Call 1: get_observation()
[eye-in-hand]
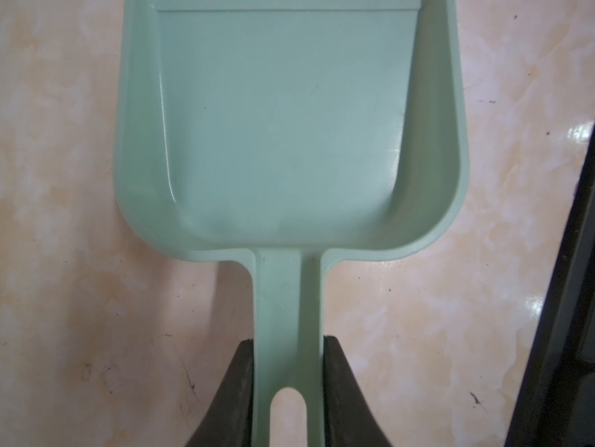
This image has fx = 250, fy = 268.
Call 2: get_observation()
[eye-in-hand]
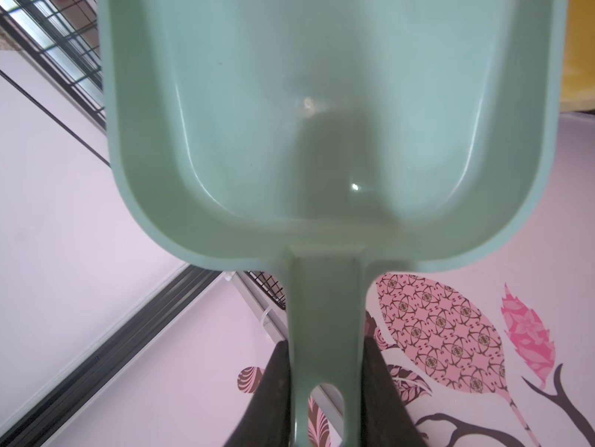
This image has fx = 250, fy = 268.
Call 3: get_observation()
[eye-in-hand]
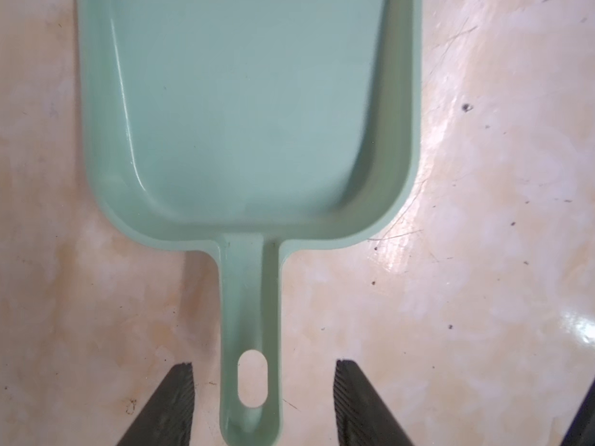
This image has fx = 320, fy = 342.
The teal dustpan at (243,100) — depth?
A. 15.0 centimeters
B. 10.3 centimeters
A.
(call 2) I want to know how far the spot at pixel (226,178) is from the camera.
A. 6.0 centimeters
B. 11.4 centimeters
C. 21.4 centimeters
B.
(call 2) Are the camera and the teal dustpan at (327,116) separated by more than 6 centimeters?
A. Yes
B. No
A.
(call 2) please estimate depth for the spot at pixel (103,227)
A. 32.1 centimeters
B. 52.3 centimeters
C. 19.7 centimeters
A.
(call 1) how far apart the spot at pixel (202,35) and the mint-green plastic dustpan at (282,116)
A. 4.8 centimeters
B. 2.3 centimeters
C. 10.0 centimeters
A.
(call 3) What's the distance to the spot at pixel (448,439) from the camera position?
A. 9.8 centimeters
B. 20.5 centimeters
B.
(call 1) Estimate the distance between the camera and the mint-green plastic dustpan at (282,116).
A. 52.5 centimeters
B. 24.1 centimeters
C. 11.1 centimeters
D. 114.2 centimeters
C.
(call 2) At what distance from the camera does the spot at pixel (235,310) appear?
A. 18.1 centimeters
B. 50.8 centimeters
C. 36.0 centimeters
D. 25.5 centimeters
C.
